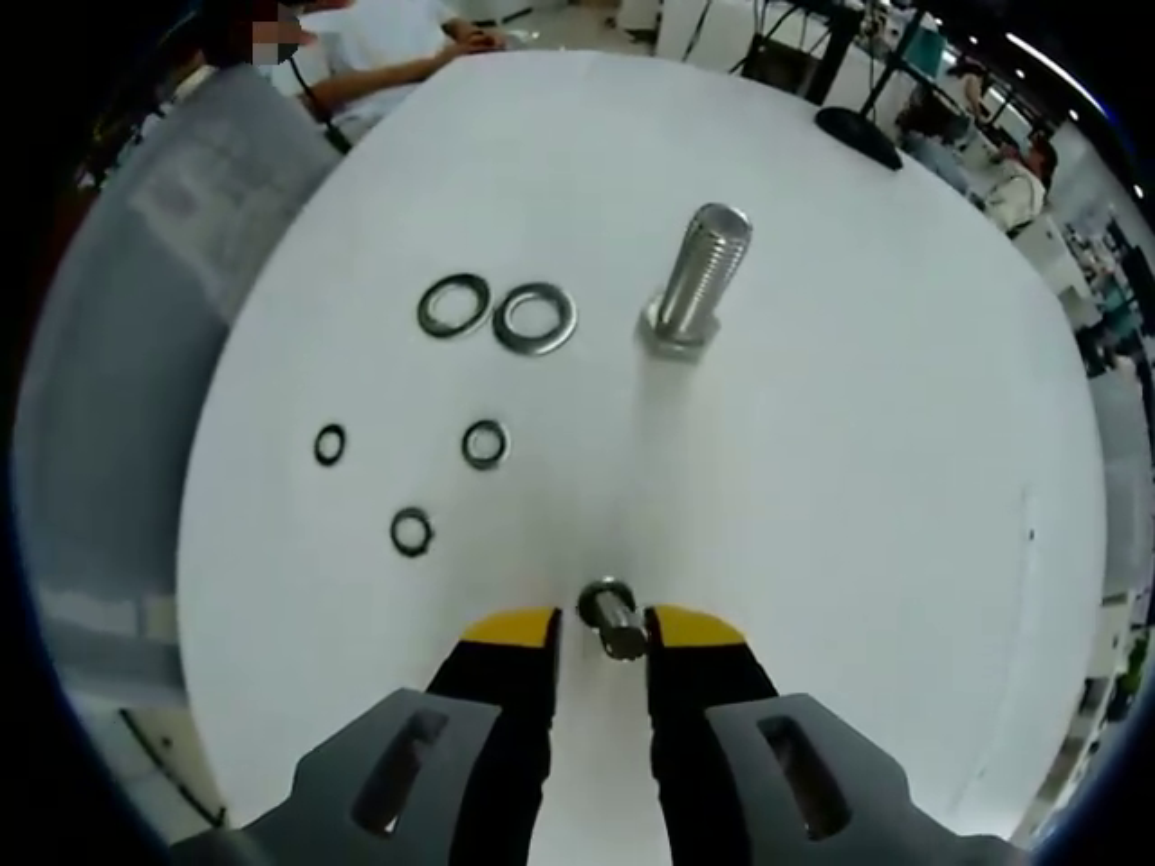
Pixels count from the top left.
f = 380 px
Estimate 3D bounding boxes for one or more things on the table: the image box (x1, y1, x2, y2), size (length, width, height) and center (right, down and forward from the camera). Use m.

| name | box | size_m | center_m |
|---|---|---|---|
| large metal bolt | [639, 204, 753, 361] | [0.028, 0.020, 0.065] | [0.038, -0.048, 0.121] |

